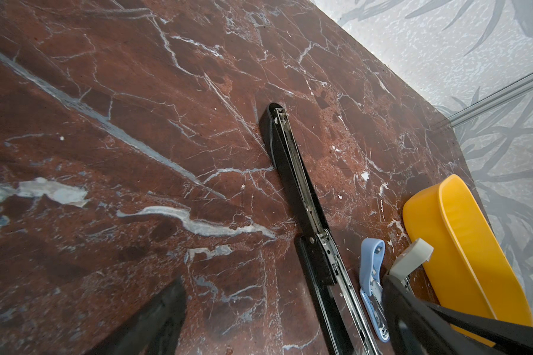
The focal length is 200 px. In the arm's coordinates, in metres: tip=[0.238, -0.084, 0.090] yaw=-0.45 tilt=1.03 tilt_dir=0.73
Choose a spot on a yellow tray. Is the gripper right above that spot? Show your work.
Yellow tray: pixel (476, 286)
Spot straight below the gripper: (224, 287)
Error right in the picture: about 0.305 m
Error up in the picture: about -0.005 m
Picture right, in the arm's axes = (cos(yaw), sin(yaw)) = (cos(-0.45), sin(-0.45)) = (0.900, -0.435)
Picture up, in the arm's axes = (-sin(yaw), cos(yaw)) = (0.435, 0.900)
Move = error right * picture right + error up * picture up = 0.305 * (0.900, -0.435) + (-0.005) * (0.435, 0.900) = (0.272, -0.137) m
Goal = tip + move = (0.238, -0.084) + (0.272, -0.137) = (0.510, -0.221) m
Length of the move = sqrt(0.272^2 + (-0.137)^2) = 0.305 m
Lined up (within 0.02 m)? 0.305 >= 0.02, so no
